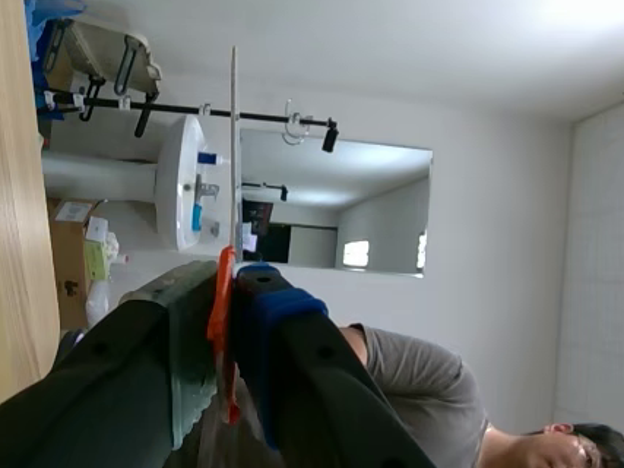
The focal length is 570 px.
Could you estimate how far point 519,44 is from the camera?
1961 millimetres

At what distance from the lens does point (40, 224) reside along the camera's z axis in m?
0.502

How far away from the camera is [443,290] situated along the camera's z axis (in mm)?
2536

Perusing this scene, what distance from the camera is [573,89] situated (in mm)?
2287

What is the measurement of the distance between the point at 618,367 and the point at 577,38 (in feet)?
3.985

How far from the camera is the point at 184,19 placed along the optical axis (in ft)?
6.422

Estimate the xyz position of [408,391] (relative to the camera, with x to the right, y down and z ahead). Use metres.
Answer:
(0.156, 0.256, 0.928)

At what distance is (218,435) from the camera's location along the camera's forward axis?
0.952 metres

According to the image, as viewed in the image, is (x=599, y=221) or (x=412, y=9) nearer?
(x=412, y=9)

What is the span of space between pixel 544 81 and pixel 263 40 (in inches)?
42.12

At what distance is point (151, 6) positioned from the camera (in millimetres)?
1882

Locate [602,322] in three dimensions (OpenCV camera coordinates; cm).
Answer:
(115.7, 35.5, 230.8)

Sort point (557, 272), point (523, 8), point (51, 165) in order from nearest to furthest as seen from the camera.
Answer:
point (523, 8)
point (51, 165)
point (557, 272)

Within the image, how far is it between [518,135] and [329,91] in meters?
0.856

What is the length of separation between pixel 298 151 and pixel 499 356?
1.277 m

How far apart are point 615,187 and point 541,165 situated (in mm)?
350

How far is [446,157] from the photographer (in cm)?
255.4

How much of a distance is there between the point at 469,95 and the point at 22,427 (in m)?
2.533

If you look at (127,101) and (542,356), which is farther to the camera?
(542,356)

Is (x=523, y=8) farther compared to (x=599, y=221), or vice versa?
(x=599, y=221)

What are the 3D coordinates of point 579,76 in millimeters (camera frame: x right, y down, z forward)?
(978, -574, 2164)

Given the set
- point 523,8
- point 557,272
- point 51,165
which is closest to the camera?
point 523,8

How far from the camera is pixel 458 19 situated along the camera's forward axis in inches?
72.47
